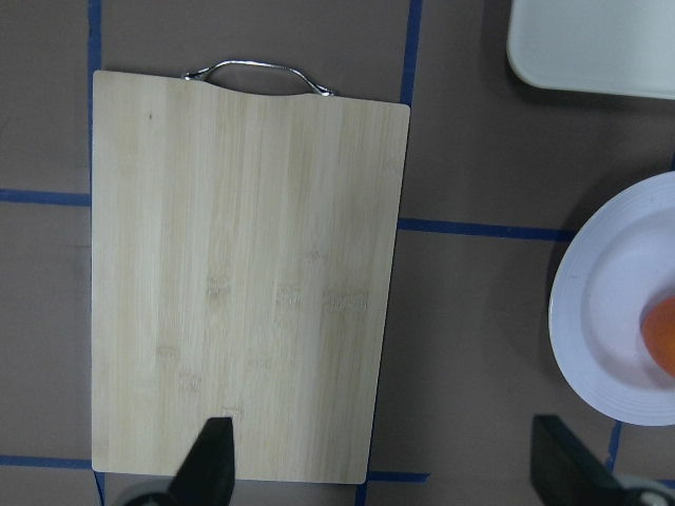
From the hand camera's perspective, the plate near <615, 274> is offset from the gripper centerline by 1.3 centimeters up.
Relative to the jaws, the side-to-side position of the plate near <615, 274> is 22.4 centimeters right.
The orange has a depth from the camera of 42.2 centimeters.
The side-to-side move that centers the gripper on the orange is 26.5 centimeters right.
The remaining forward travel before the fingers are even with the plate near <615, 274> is 26.1 centimeters.
